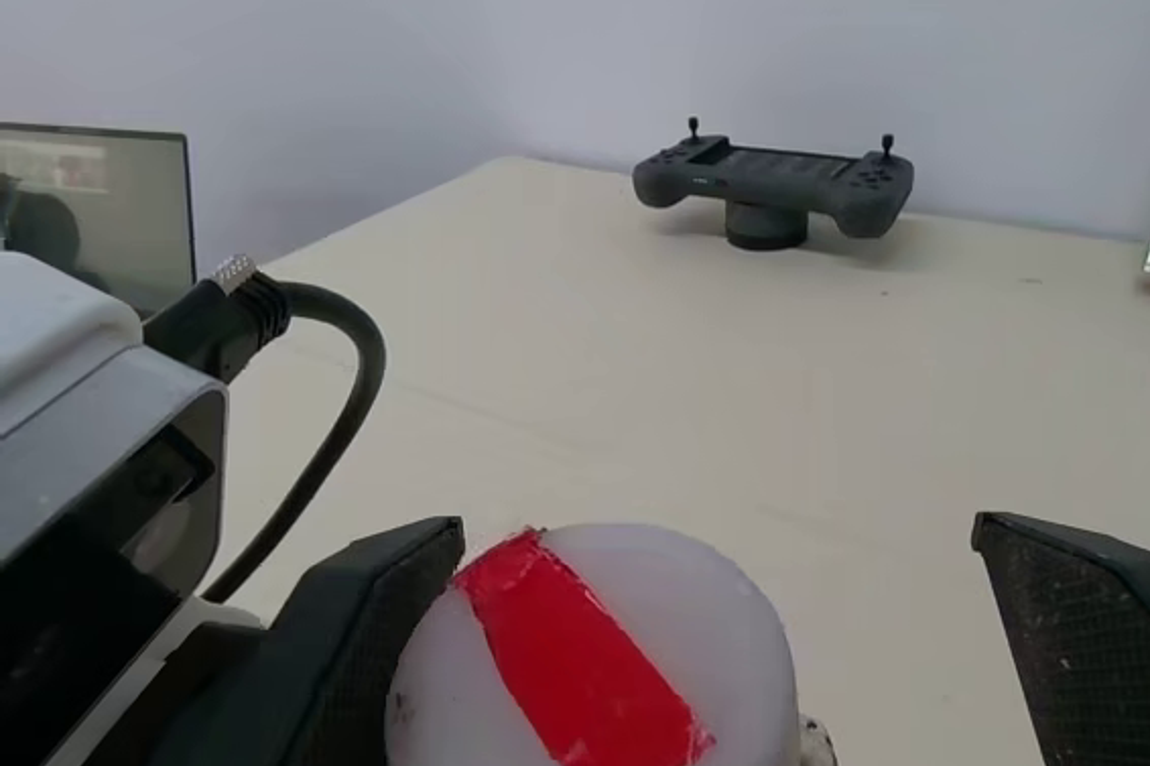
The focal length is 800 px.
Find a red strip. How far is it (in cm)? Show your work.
Position in the image: (602, 710)
Opposite edges: (521, 707), (624, 632)
Size in pixels = √((624 − 521)² + (707 − 632)²) = 127 px
Real size ≈ 1.2 cm
Depth = focal length × real size / size in pixels = 800 × 1.2 / 127 = 7.6 cm
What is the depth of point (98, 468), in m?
0.08
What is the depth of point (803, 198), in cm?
57.9
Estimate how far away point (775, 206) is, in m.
0.60
